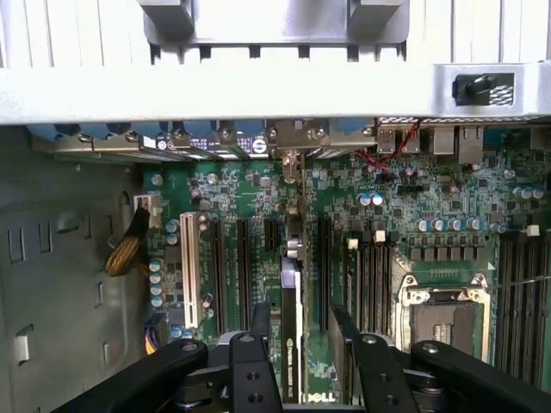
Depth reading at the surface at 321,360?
0.271 metres.

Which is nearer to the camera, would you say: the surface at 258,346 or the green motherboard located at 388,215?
The surface at 258,346.

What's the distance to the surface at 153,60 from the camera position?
0.264 metres.

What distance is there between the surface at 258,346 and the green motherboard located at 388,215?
0.189 metres.

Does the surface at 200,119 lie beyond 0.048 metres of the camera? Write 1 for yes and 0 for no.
1

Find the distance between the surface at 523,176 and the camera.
0.260 metres.

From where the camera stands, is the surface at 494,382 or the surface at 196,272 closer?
The surface at 494,382.

